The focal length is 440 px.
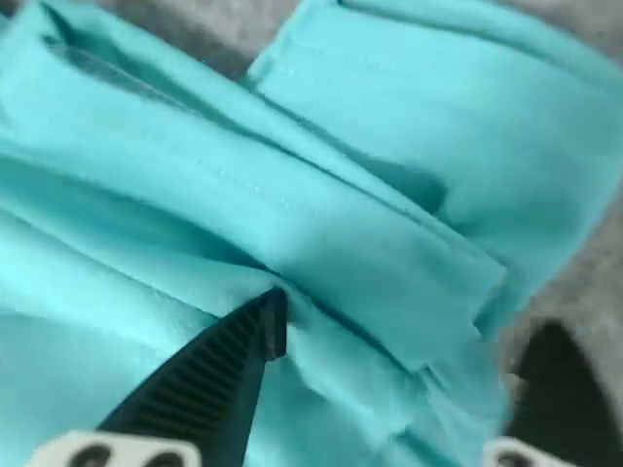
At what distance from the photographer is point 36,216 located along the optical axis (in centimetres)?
11.3

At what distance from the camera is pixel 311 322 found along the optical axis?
12.4cm

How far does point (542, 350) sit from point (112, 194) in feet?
0.371

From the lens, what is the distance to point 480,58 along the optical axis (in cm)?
9.7

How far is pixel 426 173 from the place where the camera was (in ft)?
0.357

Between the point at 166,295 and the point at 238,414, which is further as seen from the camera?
the point at 166,295

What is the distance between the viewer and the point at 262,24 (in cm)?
10.1

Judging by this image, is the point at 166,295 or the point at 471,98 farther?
the point at 166,295

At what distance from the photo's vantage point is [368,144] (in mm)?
107

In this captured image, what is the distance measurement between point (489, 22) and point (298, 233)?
65mm

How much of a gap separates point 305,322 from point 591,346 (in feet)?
0.300

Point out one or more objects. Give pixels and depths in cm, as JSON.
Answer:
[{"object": "shirt", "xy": [293, 195], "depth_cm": 11.1}]

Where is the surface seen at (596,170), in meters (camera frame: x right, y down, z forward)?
(0.066, -0.015, 0.106)

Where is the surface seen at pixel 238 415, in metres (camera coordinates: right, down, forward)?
(-0.017, 0.037, 0.089)

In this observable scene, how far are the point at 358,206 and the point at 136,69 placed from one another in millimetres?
62

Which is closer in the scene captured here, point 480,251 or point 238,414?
point 238,414

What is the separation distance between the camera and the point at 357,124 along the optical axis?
0.106 meters

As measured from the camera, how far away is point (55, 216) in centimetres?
11.4
